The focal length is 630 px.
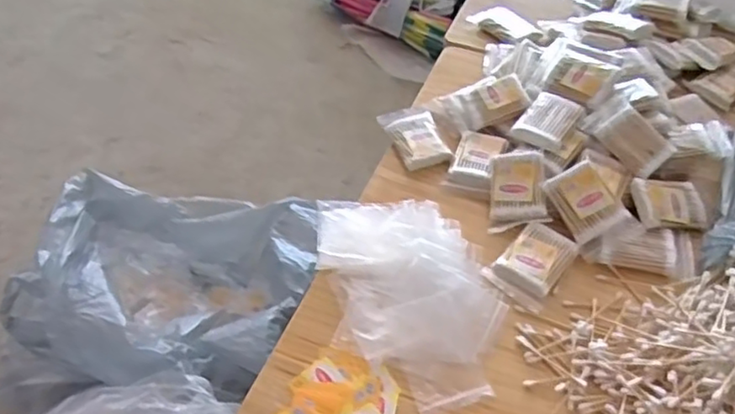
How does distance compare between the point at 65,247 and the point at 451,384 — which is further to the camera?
the point at 65,247

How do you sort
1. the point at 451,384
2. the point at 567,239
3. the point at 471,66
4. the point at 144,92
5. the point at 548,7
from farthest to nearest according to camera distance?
the point at 144,92, the point at 548,7, the point at 471,66, the point at 567,239, the point at 451,384

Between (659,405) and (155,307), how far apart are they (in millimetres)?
863

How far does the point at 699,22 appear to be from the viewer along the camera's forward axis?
0.805 metres

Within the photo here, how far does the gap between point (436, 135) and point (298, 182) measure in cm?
79.8

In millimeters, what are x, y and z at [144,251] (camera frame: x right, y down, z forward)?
(-436, 86, 1227)

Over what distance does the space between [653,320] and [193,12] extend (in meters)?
1.566

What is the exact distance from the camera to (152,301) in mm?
1112

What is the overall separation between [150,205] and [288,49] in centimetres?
69.8

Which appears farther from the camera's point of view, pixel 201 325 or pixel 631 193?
pixel 201 325

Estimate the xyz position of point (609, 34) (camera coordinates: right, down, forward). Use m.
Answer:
(0.299, -0.213, 0.778)

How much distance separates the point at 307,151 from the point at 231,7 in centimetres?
59.6

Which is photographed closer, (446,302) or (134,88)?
(446,302)

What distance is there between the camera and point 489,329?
0.550 meters

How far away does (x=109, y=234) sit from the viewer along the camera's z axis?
3.981ft

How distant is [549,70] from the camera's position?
0.716 metres

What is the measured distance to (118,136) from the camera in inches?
59.29

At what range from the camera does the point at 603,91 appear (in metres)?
0.669

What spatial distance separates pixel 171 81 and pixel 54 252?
2.394 feet

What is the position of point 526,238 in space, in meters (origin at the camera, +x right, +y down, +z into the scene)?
(0.153, 0.030, 0.605)

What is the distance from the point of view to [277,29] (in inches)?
69.01

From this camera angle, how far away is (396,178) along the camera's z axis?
67.9cm

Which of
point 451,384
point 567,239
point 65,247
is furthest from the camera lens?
point 65,247
